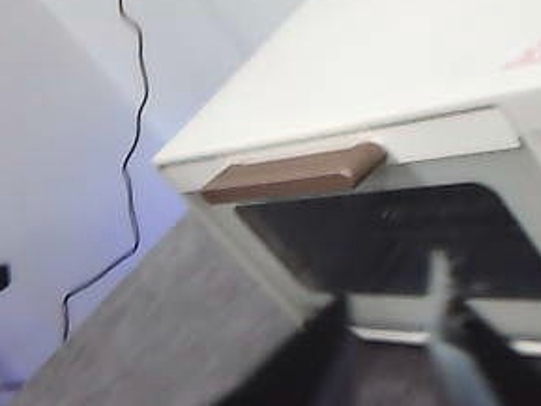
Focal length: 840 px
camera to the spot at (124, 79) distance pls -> About 1366 mm
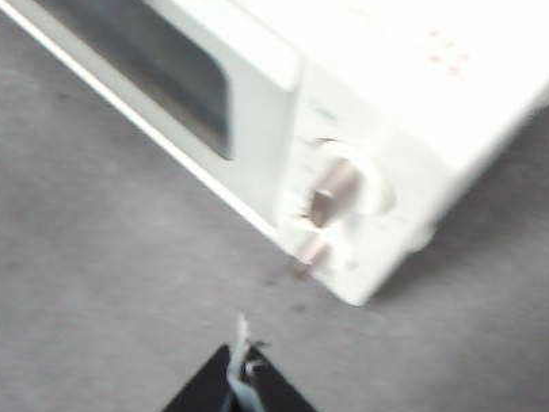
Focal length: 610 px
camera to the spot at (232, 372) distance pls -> About 113 mm
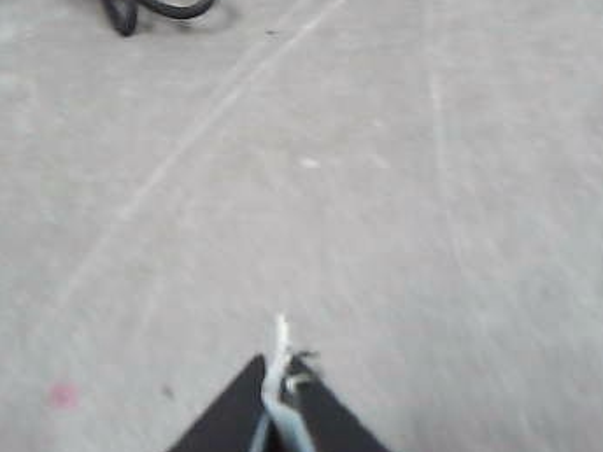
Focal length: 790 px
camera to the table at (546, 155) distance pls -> About 356 mm
